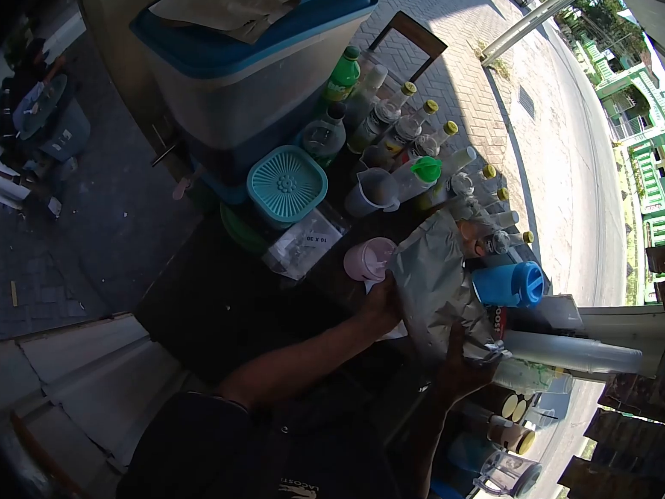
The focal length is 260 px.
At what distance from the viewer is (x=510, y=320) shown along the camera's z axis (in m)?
0.84

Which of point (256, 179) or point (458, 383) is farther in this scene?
point (256, 179)

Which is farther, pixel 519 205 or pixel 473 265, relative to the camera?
pixel 519 205

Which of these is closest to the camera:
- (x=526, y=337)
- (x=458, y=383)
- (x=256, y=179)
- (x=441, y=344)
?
(x=458, y=383)

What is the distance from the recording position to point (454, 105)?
2035 millimetres

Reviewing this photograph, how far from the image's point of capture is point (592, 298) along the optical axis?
2.33 metres

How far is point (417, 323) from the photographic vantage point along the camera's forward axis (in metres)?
0.39

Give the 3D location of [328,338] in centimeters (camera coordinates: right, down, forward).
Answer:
(-0.6, 12.8, 36.5)

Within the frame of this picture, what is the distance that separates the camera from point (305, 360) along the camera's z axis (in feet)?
1.10

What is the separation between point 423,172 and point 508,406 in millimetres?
773

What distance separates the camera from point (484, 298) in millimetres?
641

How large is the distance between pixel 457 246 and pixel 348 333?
216 millimetres

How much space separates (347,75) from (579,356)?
0.87m

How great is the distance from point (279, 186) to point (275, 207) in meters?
0.04

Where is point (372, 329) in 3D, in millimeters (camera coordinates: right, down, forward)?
(62, 127, 402)

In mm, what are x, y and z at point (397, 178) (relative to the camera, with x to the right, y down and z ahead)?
(145, -160, 568)

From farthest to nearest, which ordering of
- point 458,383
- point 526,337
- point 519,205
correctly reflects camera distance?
1. point 519,205
2. point 526,337
3. point 458,383

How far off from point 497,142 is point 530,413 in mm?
2534

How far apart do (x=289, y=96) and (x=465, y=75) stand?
3.02 meters

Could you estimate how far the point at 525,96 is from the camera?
8.540 ft

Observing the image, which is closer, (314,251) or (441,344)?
(441,344)

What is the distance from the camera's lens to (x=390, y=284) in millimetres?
462

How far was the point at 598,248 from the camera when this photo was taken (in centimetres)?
262.9
